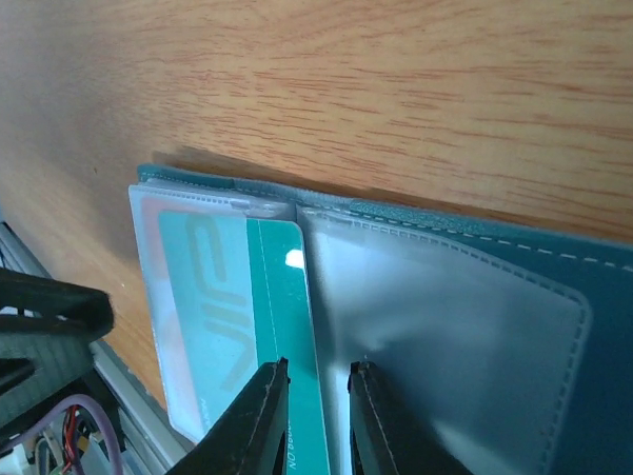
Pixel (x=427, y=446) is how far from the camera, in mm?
Its depth is about 59 millimetres.

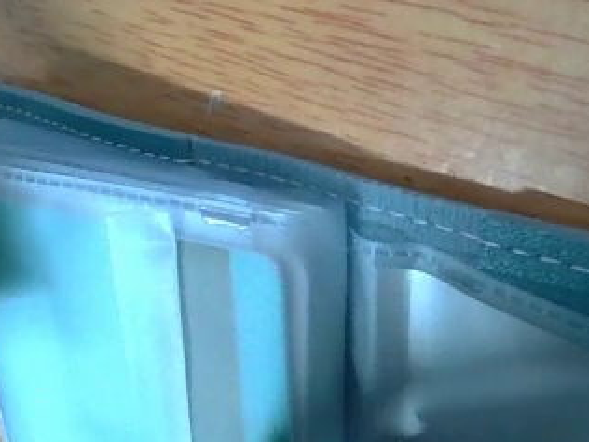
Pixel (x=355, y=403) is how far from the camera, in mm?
Its depth is about 92 millimetres.

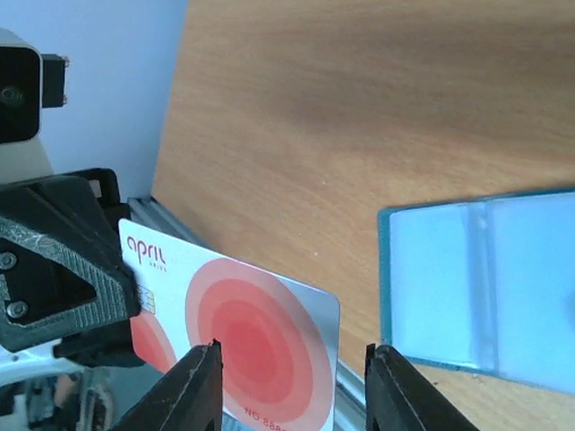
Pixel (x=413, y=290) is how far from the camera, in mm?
Its depth is about 289 millimetres.

